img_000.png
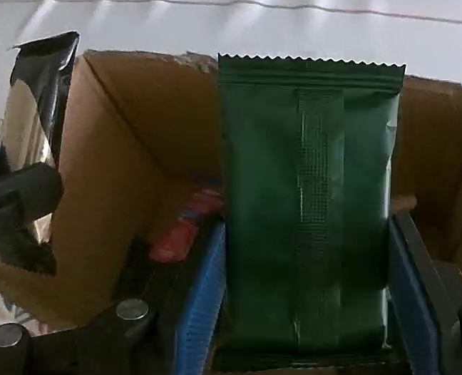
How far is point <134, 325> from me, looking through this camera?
around 8.1 cm
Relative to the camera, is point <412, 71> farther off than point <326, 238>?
yes
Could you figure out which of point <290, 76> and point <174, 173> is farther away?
point <174, 173>
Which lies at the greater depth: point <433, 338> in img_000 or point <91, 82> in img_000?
point <91, 82> in img_000
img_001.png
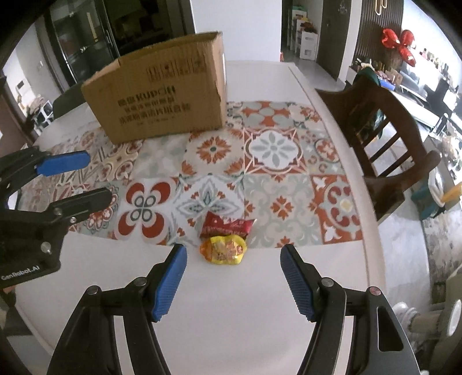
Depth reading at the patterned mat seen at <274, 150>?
around 25.2 cm
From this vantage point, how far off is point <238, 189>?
around 22.3 cm
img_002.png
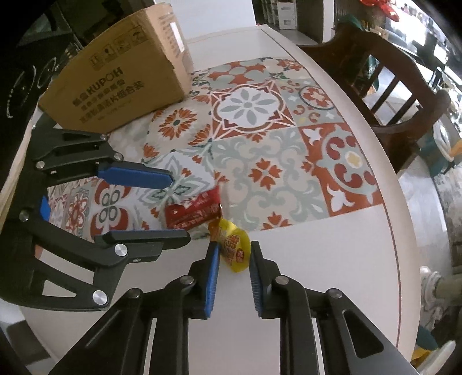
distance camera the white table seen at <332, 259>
around 11.6 cm
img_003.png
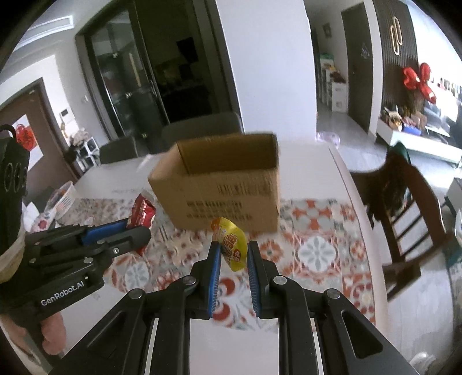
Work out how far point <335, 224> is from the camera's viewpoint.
around 32.6 cm
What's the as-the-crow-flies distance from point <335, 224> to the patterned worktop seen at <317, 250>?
around 7.6 cm
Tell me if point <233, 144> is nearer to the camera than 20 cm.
no
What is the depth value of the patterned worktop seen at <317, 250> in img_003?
around 29.6 cm
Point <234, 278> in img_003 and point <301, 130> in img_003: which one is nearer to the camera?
point <234, 278> in img_003
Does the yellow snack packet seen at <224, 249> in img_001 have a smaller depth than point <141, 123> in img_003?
yes
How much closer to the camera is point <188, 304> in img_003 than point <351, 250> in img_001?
10.7 cm
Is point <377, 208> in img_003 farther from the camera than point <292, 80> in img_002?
yes
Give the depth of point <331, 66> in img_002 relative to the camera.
around 34.0 cm
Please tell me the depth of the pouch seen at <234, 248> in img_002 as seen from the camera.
around 11.2 cm
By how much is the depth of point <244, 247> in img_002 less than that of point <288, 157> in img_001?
13.5 cm
